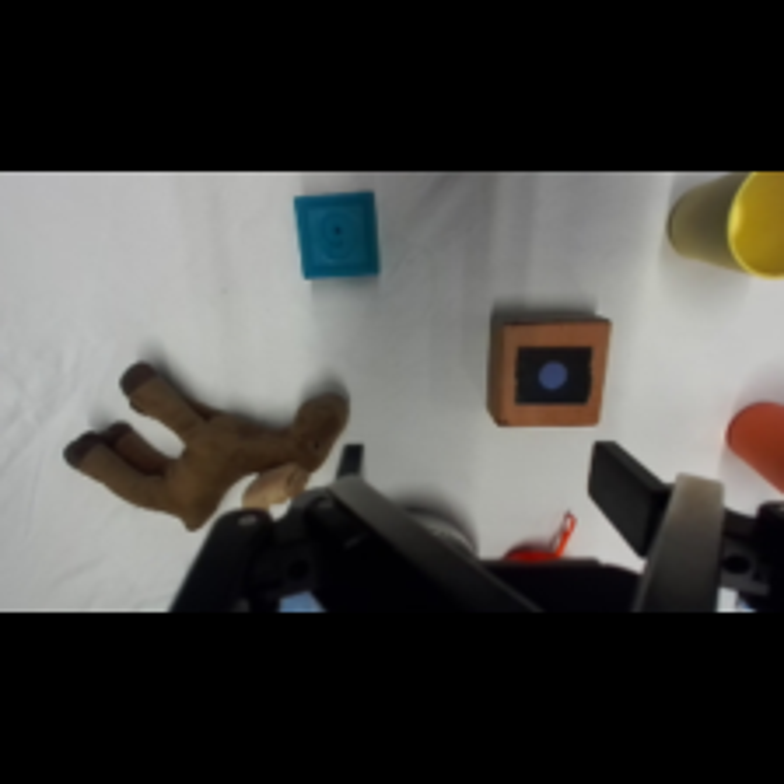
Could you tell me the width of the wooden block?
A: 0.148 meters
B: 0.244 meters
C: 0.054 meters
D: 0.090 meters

D

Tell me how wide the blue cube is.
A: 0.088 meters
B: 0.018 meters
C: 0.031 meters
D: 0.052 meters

D

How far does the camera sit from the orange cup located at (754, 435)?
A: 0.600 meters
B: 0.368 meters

B

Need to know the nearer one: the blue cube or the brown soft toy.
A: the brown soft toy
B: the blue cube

B

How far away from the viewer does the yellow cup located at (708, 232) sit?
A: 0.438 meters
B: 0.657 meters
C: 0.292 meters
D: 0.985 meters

C

